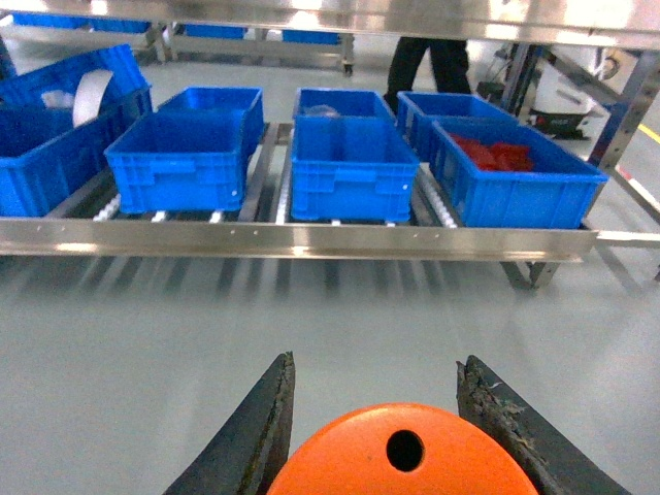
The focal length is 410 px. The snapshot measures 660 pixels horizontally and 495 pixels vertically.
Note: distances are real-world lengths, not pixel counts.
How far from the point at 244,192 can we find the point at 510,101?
119.4 cm

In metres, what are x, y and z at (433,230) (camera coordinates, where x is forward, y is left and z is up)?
(1.065, -0.252, 0.068)

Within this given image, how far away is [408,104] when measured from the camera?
1.601 metres

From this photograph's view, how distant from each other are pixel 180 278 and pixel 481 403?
141.4 centimetres

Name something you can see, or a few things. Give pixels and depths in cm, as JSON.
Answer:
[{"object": "orange round cap", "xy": [402, 454], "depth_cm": 6.9}]

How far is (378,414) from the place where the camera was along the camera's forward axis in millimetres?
72

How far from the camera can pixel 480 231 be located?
1.070m

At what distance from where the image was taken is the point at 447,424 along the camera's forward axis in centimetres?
6.9

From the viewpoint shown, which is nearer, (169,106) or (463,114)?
(169,106)

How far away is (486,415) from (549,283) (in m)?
1.568

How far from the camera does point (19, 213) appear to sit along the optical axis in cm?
99.5

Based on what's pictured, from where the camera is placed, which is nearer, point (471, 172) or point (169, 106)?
point (471, 172)

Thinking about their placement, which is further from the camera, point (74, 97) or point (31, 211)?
point (74, 97)

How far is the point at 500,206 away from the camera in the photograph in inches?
42.55

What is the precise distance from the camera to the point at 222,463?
2.60 inches

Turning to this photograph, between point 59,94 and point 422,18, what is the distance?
3.955ft

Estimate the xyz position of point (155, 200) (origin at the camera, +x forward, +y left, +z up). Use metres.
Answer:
(1.074, 0.470, 0.147)

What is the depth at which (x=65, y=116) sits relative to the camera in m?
1.315
